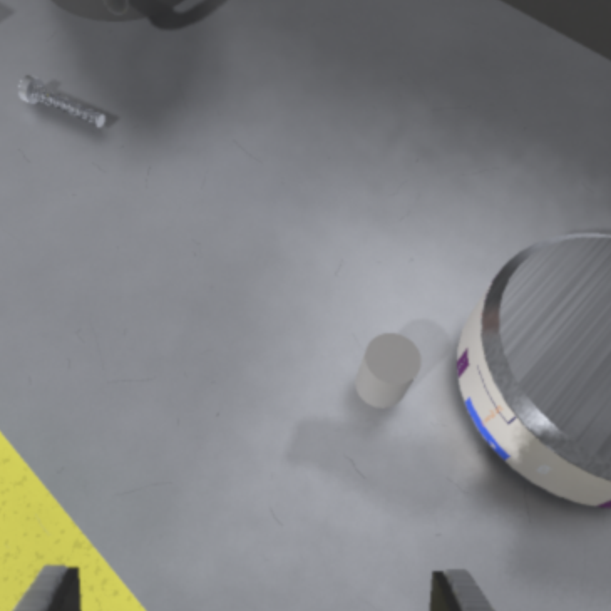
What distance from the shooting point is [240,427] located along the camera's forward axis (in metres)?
0.21

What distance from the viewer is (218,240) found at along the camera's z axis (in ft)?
0.80

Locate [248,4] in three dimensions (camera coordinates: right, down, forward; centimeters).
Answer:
(-2.9, -15.3, 31.3)

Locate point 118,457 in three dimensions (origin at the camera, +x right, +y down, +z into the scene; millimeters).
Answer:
(-62, 50, 200)

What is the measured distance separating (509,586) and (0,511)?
0.16 m

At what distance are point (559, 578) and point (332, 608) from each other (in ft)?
0.23

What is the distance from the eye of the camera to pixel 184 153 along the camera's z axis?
0.26 metres

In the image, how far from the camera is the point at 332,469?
0.672ft

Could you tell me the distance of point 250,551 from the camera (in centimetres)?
19.1

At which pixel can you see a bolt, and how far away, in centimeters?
[37, 92], 26.4 centimeters

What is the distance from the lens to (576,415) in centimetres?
18.3

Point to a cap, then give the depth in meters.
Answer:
(387, 370), 0.198 meters

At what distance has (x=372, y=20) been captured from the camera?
313mm

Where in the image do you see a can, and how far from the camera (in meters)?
[600, 370], 0.190 meters

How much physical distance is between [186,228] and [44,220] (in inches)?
2.26

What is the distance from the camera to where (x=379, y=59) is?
29.9 cm
